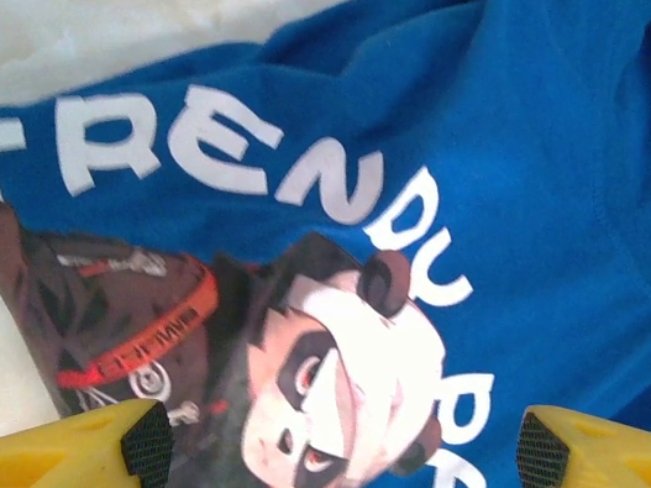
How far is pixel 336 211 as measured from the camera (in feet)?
0.531

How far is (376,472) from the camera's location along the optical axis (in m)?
0.167

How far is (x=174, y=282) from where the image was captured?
147mm

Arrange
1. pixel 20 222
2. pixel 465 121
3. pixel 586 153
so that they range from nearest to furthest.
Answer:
pixel 20 222 → pixel 465 121 → pixel 586 153

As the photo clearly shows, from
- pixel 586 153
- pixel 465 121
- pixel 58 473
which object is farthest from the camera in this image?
pixel 586 153

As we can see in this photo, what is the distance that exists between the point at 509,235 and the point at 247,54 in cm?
11.3

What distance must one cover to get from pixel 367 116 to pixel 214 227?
0.217 feet

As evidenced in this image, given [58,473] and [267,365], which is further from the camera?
[267,365]

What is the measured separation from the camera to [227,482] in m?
0.147

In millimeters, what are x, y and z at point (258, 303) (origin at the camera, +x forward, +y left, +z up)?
(149, 20, -18)

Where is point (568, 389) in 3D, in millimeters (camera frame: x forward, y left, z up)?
(199, -102, -61)

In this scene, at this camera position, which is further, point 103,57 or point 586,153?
point 586,153

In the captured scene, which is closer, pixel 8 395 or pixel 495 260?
pixel 8 395

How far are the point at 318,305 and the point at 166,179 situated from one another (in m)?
0.060

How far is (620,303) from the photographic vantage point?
0.201m

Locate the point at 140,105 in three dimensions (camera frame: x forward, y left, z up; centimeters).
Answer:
(14.8, 5.6, 4.2)

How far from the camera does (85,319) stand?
0.469 feet

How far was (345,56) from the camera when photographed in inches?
6.85

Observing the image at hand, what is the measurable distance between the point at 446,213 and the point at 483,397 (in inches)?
2.88

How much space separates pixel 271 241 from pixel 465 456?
0.111 meters

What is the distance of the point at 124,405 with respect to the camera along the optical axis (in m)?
0.088

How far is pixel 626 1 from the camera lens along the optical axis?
201mm

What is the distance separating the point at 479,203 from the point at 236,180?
0.280 feet
